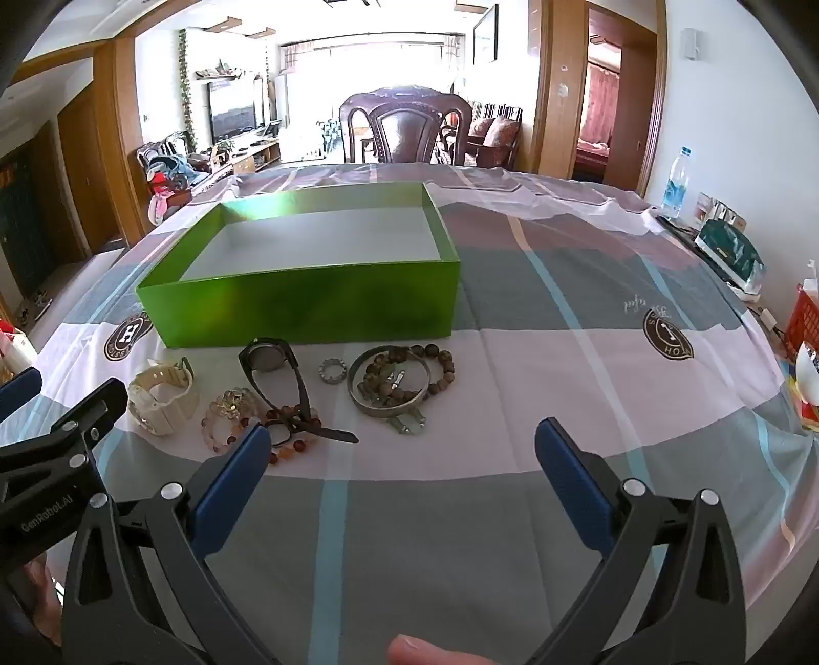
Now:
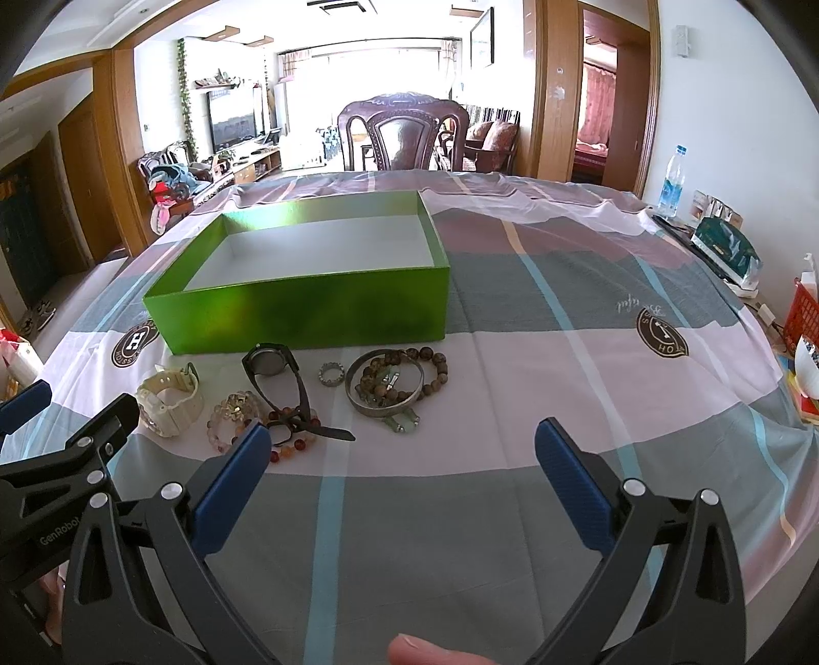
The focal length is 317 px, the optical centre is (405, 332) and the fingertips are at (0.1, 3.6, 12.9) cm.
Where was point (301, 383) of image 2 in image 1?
[301, 381]
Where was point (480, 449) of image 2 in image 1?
[490, 452]
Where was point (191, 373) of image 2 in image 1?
[185, 368]
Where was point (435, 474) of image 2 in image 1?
[442, 478]
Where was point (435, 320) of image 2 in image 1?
[442, 316]
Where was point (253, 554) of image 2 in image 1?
[253, 556]
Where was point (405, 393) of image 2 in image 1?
[411, 393]
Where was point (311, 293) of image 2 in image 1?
[313, 286]
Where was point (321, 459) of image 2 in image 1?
[323, 461]
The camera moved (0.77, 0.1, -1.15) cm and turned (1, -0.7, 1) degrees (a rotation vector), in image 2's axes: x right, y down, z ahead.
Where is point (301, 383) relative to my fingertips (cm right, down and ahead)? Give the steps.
Same point in image 1: (301, 381)
Lens distortion: small
Without the rotation = (301, 381) rotated by (-1, 0.7, -1) degrees = (306, 388)
Parallax in x = 306 - 301 = 5 px, too small to triangulate
Estimated depth ~ 22.7 cm
Right of the camera ~ -7.8 cm
Down from the camera ~ 3.8 cm
From the fingertips = (right, down, depth) - fingertips = (-7.8, 3.8, 22.7) - (0.1, 3.6, 12.9) = (-7.9, 0.2, 9.8) cm
If I closed now, would that point be between the fingertips? no
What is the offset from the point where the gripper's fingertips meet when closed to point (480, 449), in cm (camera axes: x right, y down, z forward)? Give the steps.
Same point in image 1: (490, 452)
Lens distortion: small
Without the rotation = (490, 452) rotated by (-1, 0.7, -1) degrees = (497, 457)
Parallax in x = 497 - 480 = 17 px
Pixels from centre = 497 - 405 = 92 px
Depth = (focal length * move right - pixels from centre * move ahead) / parallax = (317 * 0.77 - 92 * (-1.15)) / 17 = (244.09 - (-105.8)) / 17 = 349.89 / 17 = 20.6 cm
Right of the camera ~ 5.3 cm
Down from the camera ~ 8.1 cm
From the fingertips = (right, down, depth) - fingertips = (5.3, 8.1, 20.6) - (0.1, 3.6, 12.9) = (5.2, 4.5, 7.7) cm
If I closed now, would that point be between the fingertips? no
